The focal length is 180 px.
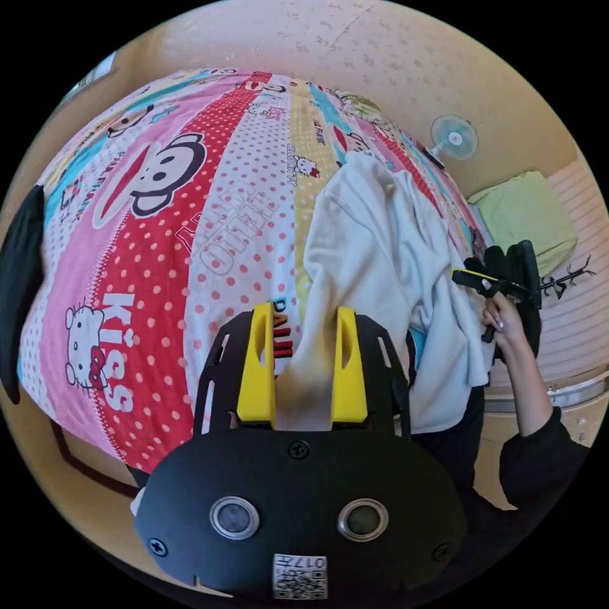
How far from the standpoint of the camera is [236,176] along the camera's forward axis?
0.189 meters

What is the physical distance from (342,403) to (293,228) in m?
0.191

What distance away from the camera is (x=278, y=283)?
171mm

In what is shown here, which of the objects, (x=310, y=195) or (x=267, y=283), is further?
(x=310, y=195)

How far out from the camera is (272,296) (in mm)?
164

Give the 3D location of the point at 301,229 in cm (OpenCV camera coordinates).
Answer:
(-0.9, -9.6, 20.3)

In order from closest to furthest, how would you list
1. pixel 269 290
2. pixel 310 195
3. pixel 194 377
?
pixel 194 377 → pixel 269 290 → pixel 310 195

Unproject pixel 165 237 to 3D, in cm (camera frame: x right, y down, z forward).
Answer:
(-14.4, -7.3, 13.8)

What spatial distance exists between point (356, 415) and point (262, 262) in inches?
6.08

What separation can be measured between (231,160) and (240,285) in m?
0.208

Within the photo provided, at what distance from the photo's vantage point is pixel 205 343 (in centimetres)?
12.9

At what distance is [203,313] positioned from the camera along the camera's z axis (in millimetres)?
135

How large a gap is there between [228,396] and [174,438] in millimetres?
118

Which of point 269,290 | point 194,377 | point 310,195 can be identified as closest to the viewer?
point 194,377

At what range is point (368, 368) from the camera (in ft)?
0.261

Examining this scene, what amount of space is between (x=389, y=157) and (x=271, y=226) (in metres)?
0.598

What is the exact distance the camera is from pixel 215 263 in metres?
0.152

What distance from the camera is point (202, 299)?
5.43 inches

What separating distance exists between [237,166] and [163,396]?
0.942 feet

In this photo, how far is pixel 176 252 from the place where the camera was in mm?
140

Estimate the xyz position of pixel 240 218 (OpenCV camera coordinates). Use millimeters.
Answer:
(-76, -101, 176)

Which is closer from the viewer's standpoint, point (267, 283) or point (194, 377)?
point (194, 377)
